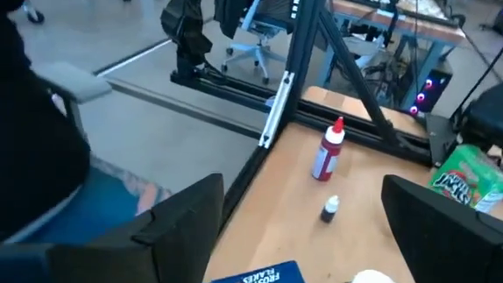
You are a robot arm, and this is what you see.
Hit the green cereal box near (470, 180) from its left side, as seen in the image: would it move toward the picture's middle?
no
If the picture stays fixed, which way must the frame move to put the red-capped bottle near (331, 141) in the centre, left or right?
right
